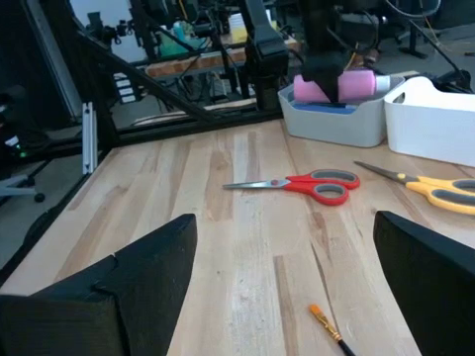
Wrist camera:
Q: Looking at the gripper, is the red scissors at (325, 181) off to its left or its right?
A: Right
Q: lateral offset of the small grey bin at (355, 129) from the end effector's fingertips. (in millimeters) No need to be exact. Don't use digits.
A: One hundred thirty-eight millimetres right
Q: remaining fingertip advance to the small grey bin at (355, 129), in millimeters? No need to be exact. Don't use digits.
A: Four hundred twelve millimetres
